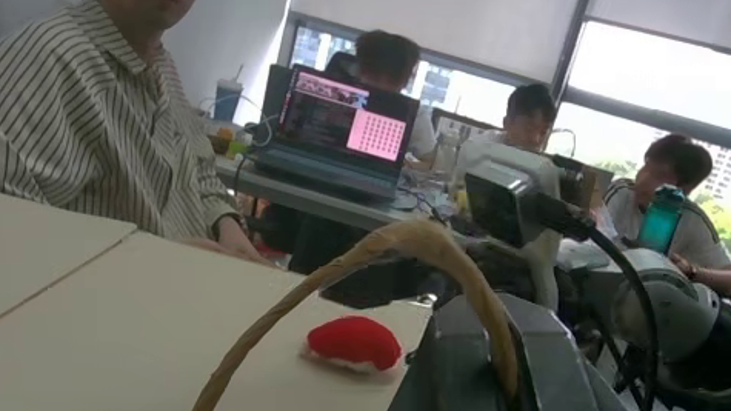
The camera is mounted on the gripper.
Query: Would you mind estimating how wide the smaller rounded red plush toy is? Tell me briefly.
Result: Approximately 4.8 cm.
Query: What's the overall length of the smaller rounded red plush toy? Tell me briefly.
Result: About 8.6 cm.
